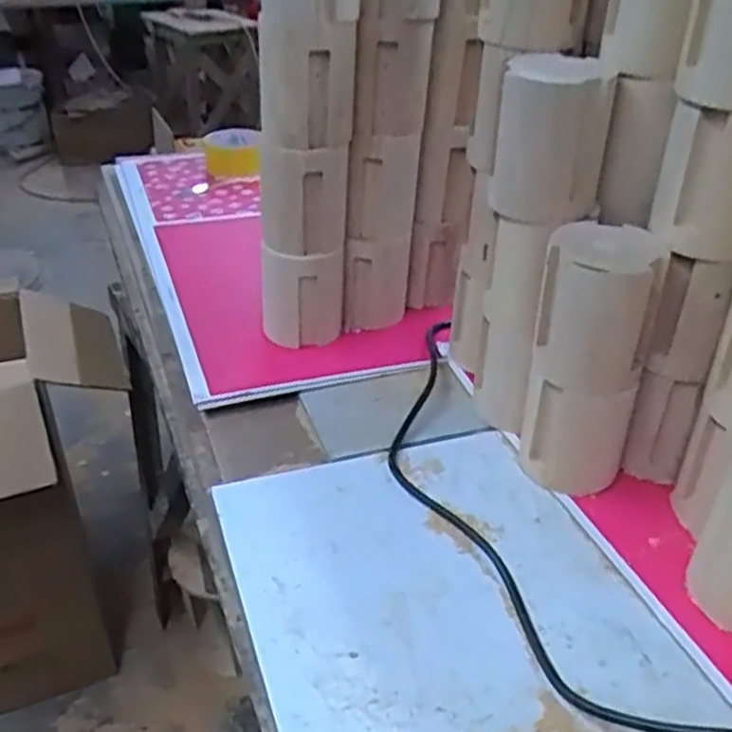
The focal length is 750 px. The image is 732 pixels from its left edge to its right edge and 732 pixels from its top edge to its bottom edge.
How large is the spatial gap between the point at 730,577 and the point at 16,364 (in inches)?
39.25

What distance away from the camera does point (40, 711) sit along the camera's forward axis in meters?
1.147

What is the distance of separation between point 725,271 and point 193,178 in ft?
3.040

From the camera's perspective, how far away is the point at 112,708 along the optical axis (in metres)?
1.168

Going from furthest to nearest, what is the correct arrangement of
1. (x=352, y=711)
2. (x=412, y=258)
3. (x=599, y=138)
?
(x=412, y=258) → (x=599, y=138) → (x=352, y=711)

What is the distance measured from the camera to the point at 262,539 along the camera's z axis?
0.546 meters

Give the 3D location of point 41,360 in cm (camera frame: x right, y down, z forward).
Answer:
(-48.8, -0.8, 113.3)

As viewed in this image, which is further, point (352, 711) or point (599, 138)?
point (599, 138)

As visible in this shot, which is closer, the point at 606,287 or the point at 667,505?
the point at 606,287

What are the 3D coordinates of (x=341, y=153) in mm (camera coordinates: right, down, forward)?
(-22, -195, 693)

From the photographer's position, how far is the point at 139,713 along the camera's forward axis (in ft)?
3.814

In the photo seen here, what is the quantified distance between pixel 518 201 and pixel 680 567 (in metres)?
0.292

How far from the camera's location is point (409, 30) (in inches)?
26.77

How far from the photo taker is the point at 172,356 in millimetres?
774

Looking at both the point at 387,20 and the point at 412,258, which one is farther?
the point at 412,258

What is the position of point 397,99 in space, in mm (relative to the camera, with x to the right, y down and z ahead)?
(30, -251, 710)

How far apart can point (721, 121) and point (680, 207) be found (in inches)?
2.42

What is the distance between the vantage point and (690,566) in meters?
0.532

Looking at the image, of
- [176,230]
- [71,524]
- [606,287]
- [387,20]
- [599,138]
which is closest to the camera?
[606,287]

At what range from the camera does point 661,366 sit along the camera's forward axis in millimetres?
570

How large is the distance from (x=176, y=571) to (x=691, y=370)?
2.774 feet

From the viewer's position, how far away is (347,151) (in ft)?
2.293
